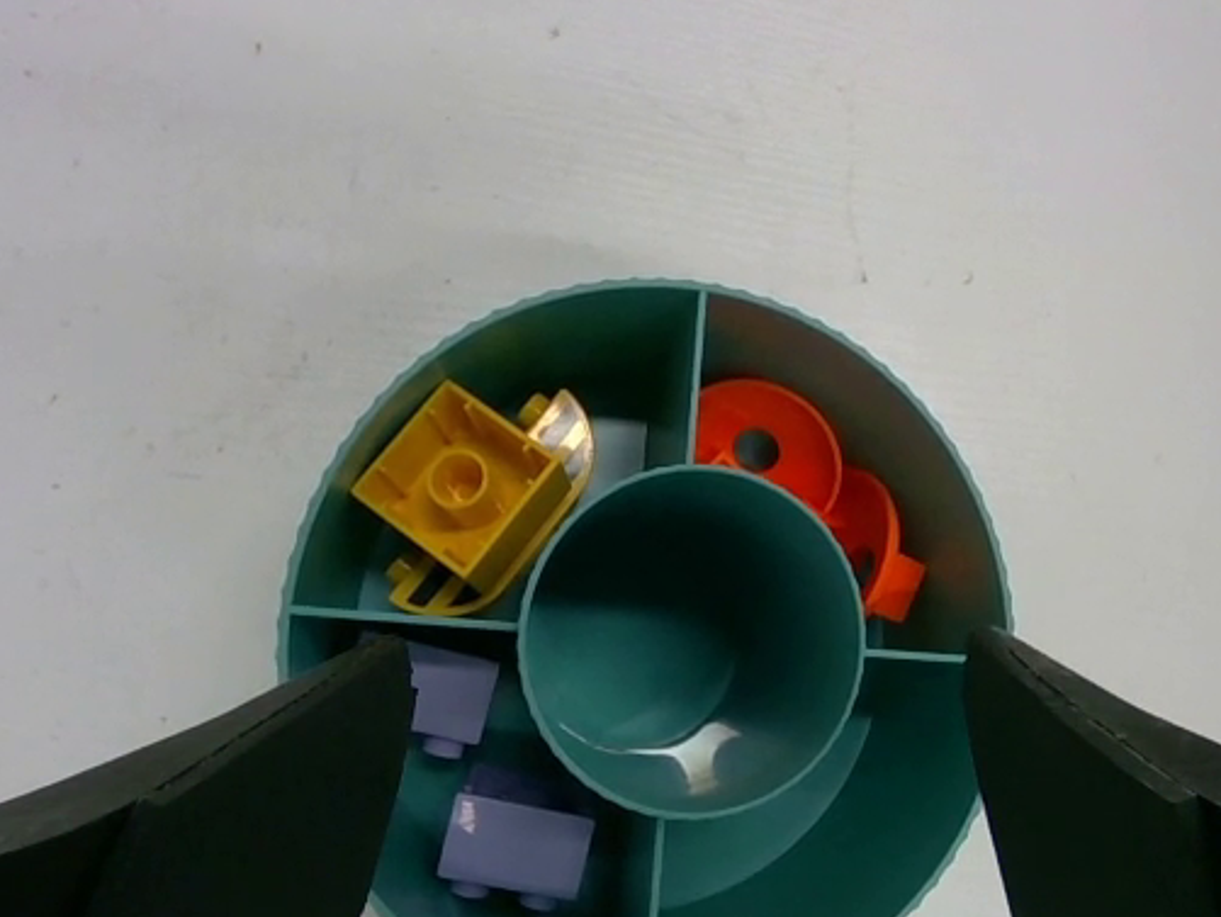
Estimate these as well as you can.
> The dull purple square brick near (524, 850) — depth in inches?
8.3 in
> Edge to edge, how wide is the dull purple square brick near (524, 850) in inches?
0.7 in
> What is the true length of the dull purple square brick near (524, 850), not its size in pixels in inches?
1.2 in
